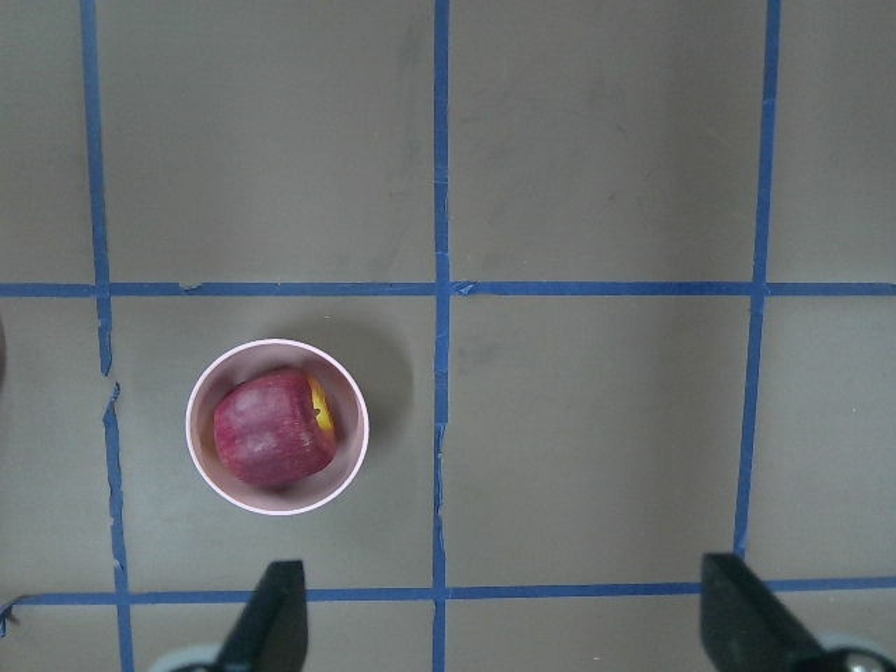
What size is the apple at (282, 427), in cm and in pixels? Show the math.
True size ≈ 7.5 cm
Opposite edges: (217, 449), (328, 412)
Size in pixels = sqrt((328 - 217)^2 + (449 - 412)^2) = 117 px
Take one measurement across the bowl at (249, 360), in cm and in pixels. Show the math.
True size ≈ 12.0 cm
Opposite edges: (277, 339), (277, 514)
Size in pixels = 514 - 339 = 175 px
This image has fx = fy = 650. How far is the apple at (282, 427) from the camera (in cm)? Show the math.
Depth = focal length * true size / size in pixels = 650 * 7.5 / 117 = 41.7 cm
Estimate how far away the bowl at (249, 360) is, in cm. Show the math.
Depth = focal length * true size / size in pixels = 650 * 12.0 / 175 = 44.6 cm
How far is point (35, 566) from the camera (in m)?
0.489
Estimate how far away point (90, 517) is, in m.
0.486
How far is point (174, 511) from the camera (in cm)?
48.9
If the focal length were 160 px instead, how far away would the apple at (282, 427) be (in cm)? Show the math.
Depth = focal length * true size / size in pixels = 160 * 7.5 / 117 = 10.3 cm
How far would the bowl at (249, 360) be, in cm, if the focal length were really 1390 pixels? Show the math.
Depth = focal length * true size / size in pixels = 1390 * 12.0 / 175 = 95.3 cm
